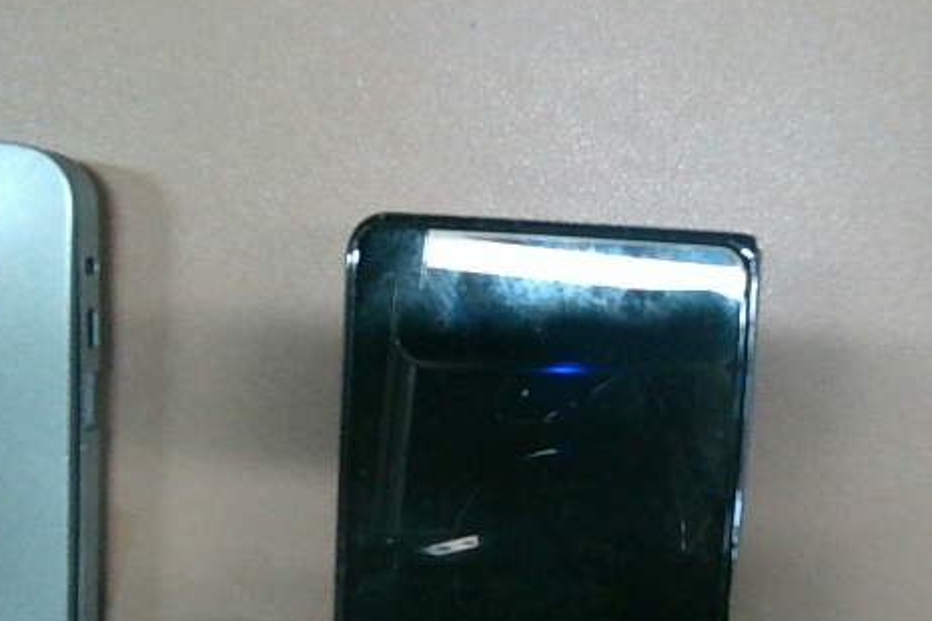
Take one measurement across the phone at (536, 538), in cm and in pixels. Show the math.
Physical span ≈ 7.0 cm
Edges: (340, 532), (736, 546)
Span in pixels = √((736 - 340)² + (546 - 532)²) = 396 px
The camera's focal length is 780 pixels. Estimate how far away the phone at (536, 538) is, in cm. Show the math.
Depth = focal length · physical span / span in pixels = 780 · 7.0 / 396 = 13.8 cm
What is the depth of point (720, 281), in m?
0.131
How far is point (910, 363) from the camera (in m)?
0.153
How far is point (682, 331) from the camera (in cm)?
13.2
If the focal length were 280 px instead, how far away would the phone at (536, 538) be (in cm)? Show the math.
Depth = focal length · physical span / span in pixels = 280 · 7.0 / 396 = 4.9 cm
